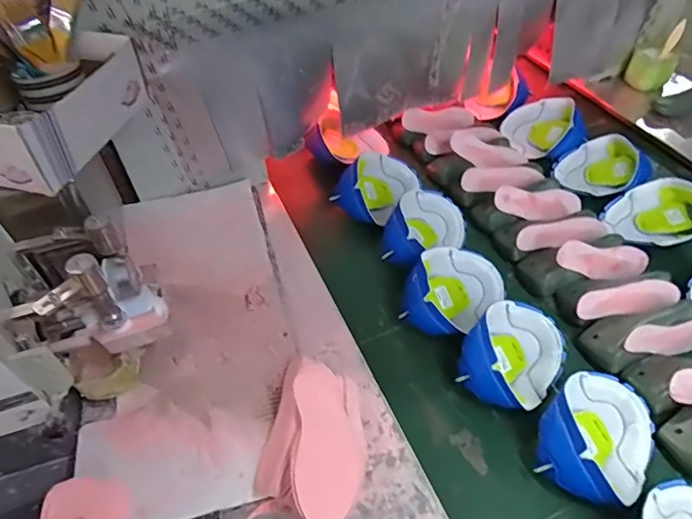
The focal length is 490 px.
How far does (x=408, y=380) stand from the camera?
718 mm

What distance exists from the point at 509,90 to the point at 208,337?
32.78 inches

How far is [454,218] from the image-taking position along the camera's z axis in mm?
883

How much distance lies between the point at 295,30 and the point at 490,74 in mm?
464

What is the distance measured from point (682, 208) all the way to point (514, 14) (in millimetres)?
468

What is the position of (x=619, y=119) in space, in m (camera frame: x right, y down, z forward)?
(0.607, -0.310, 1.098)

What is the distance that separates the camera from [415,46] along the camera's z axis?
0.874m

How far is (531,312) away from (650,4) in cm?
82.4

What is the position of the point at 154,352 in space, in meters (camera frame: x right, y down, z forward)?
(-0.273, 0.132, 0.705)

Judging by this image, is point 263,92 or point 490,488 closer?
point 490,488

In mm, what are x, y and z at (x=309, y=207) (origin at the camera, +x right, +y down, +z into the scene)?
(-73, -104, 988)

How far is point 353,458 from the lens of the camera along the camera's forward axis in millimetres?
566

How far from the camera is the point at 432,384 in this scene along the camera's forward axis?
71.1 centimetres

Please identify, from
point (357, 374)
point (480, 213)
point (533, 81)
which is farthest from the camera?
point (533, 81)

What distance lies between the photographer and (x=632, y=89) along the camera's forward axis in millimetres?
1142

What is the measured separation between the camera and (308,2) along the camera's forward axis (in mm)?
750

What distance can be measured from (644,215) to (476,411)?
0.486m

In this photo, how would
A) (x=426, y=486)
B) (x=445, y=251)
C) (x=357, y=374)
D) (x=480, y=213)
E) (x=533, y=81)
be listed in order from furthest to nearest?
(x=533, y=81)
(x=480, y=213)
(x=445, y=251)
(x=357, y=374)
(x=426, y=486)

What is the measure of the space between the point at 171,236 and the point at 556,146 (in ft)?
2.460

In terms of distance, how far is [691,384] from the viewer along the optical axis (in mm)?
629

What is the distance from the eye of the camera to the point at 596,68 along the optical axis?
1.089 meters

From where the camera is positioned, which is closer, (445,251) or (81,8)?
(81,8)

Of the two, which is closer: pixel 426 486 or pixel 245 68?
pixel 426 486
